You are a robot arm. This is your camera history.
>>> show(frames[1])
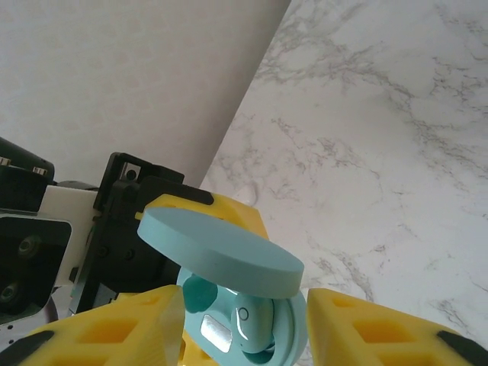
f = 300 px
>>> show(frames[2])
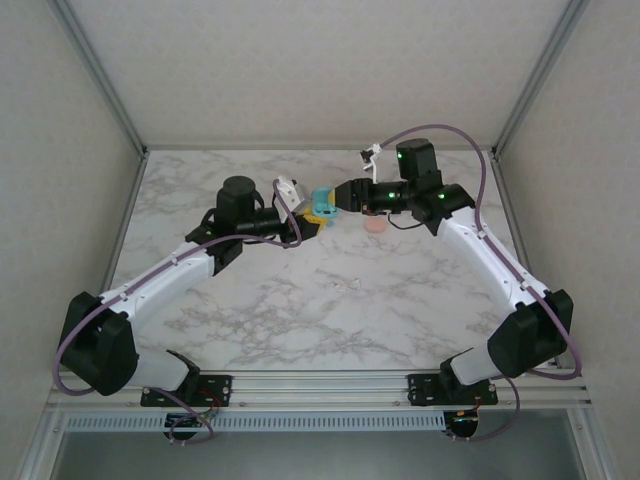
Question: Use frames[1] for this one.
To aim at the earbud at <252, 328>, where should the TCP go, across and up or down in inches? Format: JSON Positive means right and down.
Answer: {"right_in": 0.0, "down_in": 0.5}

